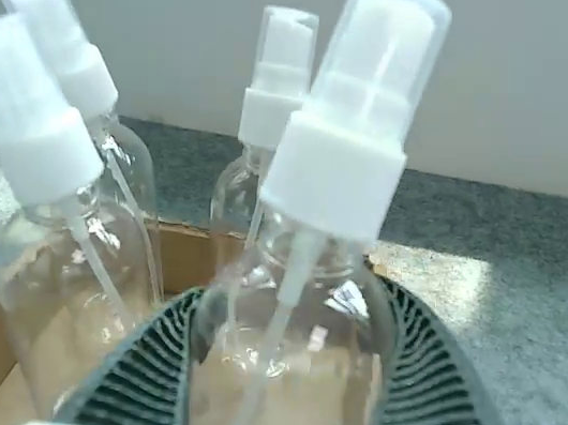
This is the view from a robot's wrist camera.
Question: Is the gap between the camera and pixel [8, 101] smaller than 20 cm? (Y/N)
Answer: Y

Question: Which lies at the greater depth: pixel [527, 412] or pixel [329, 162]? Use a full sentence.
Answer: Between pixel [527, 412] and pixel [329, 162], the more distant from the lens is pixel [527, 412].

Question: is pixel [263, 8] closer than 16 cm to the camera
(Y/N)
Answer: N

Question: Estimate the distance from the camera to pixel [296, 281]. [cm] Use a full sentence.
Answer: Measured from the camera, pixel [296, 281] is 9.8 cm away.

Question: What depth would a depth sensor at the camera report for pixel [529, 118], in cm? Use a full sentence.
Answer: The scene depth at pixel [529, 118] is 33.5 cm.

